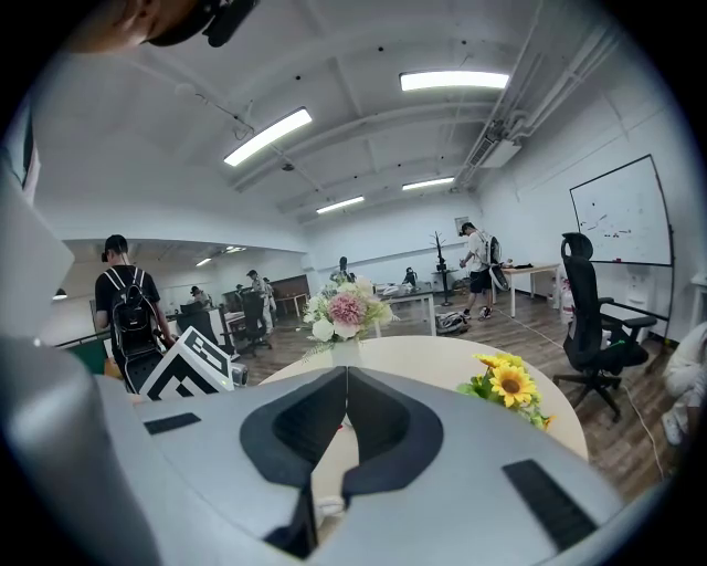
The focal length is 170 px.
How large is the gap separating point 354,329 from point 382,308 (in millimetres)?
69

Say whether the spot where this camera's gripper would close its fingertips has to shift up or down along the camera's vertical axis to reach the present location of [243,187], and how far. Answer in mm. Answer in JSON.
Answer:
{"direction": "up", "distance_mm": 2064}

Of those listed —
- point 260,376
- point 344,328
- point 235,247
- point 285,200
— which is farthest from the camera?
point 285,200

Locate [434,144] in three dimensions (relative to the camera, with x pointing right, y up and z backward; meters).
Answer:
(1.669, 2.835, -2.546)

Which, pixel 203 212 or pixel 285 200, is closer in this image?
pixel 203 212

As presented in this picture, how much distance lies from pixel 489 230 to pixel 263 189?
578.6 centimetres

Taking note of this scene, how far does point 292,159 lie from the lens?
2370mm

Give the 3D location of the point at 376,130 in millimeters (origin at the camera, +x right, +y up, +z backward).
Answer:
(382, 2398, -2026)

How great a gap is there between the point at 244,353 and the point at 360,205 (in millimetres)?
4592

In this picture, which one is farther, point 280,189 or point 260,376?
point 280,189

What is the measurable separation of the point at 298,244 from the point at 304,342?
2.995 metres

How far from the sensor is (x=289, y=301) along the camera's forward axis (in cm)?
507.0

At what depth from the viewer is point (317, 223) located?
4.964 metres

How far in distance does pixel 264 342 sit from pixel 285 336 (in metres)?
0.563

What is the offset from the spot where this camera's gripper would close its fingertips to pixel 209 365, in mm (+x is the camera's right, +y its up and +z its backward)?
(-119, -18, -7)

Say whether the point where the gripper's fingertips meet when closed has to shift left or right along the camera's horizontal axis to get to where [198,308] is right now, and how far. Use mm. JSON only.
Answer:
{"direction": "left", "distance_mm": 2160}

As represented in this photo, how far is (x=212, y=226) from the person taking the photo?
2.486m

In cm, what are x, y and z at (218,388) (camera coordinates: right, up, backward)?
(-10.8, -8.3, -10.0)

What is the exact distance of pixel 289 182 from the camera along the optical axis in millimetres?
3282

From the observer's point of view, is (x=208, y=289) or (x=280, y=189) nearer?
(x=280, y=189)

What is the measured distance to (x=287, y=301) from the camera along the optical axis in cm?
508.2

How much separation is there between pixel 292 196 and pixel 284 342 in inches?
138.40

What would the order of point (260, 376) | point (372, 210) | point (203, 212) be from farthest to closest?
1. point (372, 210)
2. point (203, 212)
3. point (260, 376)

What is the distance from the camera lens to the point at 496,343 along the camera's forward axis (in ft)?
5.056

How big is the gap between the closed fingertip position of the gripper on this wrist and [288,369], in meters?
0.692

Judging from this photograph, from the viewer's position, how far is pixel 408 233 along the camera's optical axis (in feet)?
14.606

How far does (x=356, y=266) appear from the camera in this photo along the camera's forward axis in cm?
488.0
